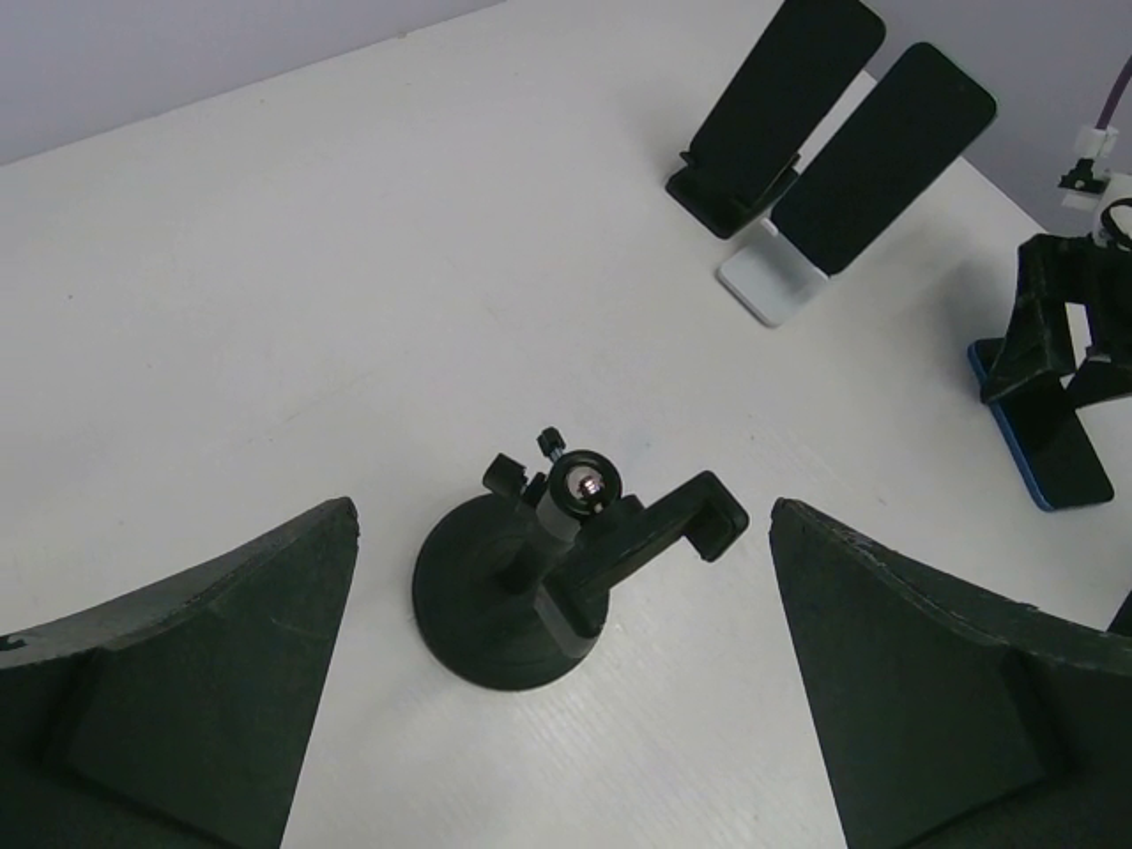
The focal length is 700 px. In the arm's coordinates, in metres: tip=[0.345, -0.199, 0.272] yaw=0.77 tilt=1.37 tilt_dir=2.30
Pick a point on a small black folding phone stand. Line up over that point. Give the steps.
Small black folding phone stand: at (520, 566)
Spot straight below the gripper: (458, 683)
Offset right in the picture: about 0.024 m
Offset up in the picture: about 0.052 m
Picture right, in the arm's axes = (cos(yaw), sin(yaw)) = (cos(0.77), sin(0.77)) = (0.718, 0.696)
Picture up, in the arm's axes = (-sin(yaw), cos(yaw)) = (-0.696, 0.718)
Move = offset right * picture right + offset up * picture up = 0.024 * (0.718, 0.696) + 0.052 * (-0.696, 0.718) = (-0.019, 0.054) m
New position = tip + move = (0.345, -0.199) + (-0.019, 0.054) = (0.326, -0.145) m
Distance to move = sqrt((-0.019)^2 + 0.054^2) = 0.057 m
Lined up before moving (within 0.02 m)? 0.057 >= 0.02, so no
